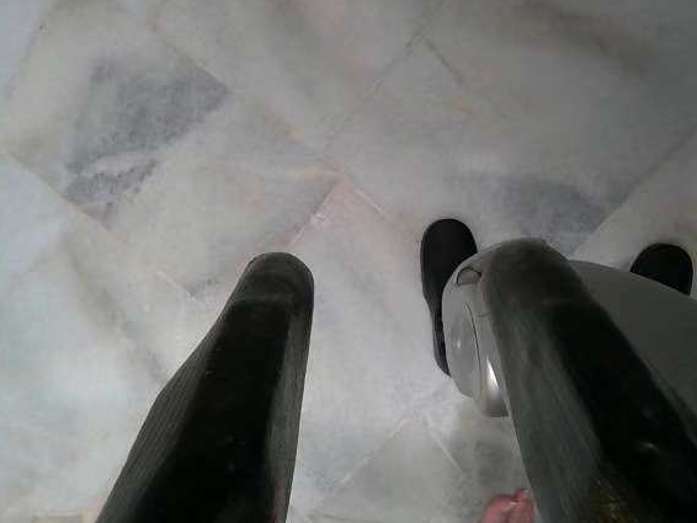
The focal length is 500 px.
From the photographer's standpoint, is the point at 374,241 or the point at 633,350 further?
the point at 374,241

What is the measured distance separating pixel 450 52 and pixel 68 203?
21.00 inches

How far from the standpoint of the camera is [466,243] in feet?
1.977

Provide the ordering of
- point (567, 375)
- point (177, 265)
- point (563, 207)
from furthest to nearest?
point (177, 265) → point (563, 207) → point (567, 375)

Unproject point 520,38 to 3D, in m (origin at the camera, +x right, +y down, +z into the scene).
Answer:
(0.211, -0.274, 0.600)

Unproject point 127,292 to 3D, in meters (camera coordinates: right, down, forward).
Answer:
(-0.295, 0.041, 0.682)

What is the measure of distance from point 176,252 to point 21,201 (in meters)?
0.225

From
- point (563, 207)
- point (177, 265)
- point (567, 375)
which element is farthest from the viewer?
point (177, 265)

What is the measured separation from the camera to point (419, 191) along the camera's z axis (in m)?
0.620

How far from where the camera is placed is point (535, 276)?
84 mm

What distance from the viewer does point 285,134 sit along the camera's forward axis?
631mm

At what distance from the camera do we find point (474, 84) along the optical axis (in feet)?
2.004

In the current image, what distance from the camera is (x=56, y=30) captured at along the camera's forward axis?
65.9 cm

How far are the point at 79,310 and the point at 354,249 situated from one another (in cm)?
38.5

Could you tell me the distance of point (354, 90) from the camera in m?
0.617

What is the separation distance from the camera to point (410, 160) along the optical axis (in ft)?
2.027

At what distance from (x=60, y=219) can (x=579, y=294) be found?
28.99 inches

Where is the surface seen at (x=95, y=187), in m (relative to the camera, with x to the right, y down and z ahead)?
(-0.332, -0.098, 0.669)

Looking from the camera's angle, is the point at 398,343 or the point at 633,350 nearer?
the point at 633,350

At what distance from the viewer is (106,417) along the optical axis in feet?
2.320

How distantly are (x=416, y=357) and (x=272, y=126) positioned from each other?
346 mm

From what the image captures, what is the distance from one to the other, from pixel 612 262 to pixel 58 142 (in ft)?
2.383

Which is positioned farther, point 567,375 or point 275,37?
point 275,37
